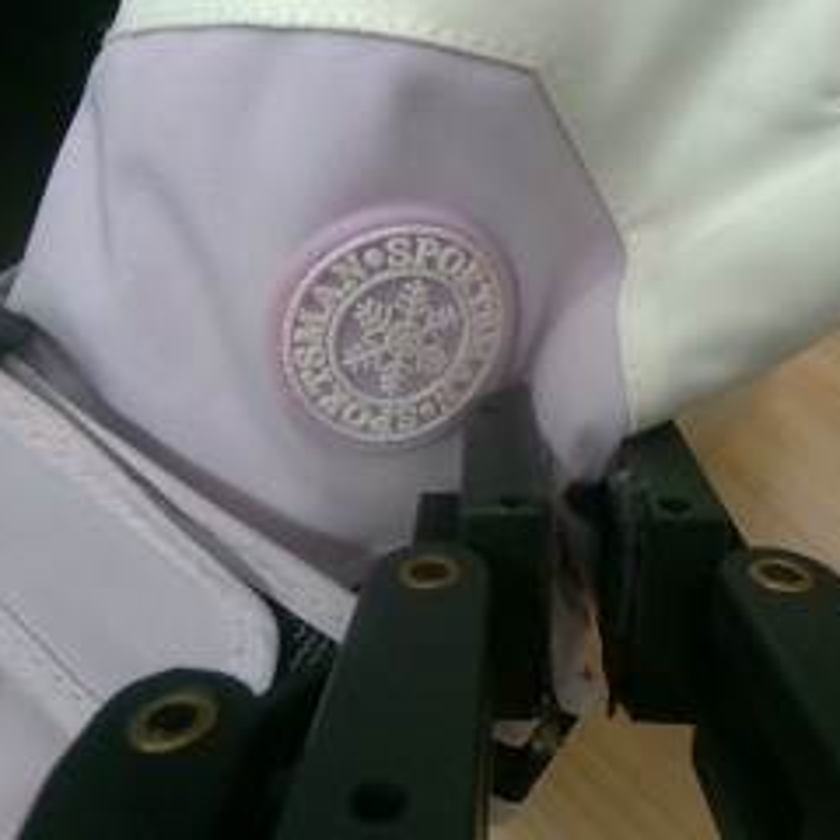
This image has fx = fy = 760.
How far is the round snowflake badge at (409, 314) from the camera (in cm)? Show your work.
True size ≈ 2.8 cm
Edges: (311, 412), (477, 247)
Size in pixels = √((477 − 311)² + (412 − 247)²) = 234 px
Distance = focal length × true size ÷ size in pixels = 760 × 2.8 ÷ 234 = 9.1 cm
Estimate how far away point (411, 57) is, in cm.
7.6
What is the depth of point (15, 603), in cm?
9.1
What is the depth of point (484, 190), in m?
0.08
